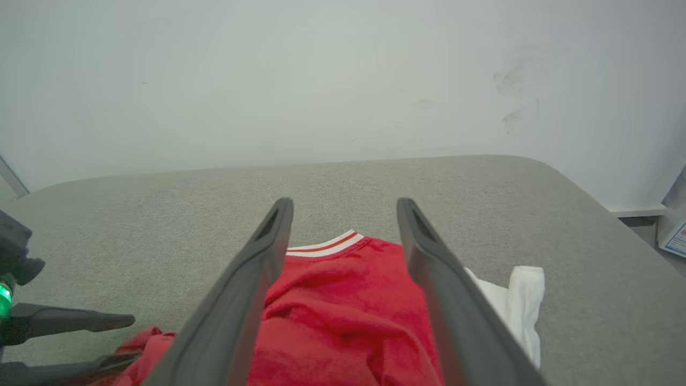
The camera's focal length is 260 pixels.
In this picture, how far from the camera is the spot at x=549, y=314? Close to 22.1 centimeters.
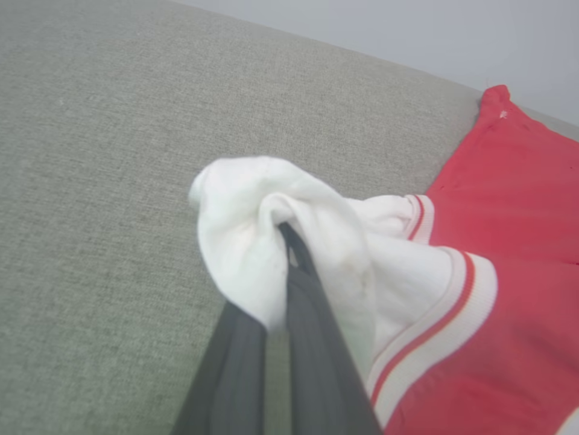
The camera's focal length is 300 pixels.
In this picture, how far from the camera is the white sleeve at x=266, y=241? Close to 7.6 centimeters.
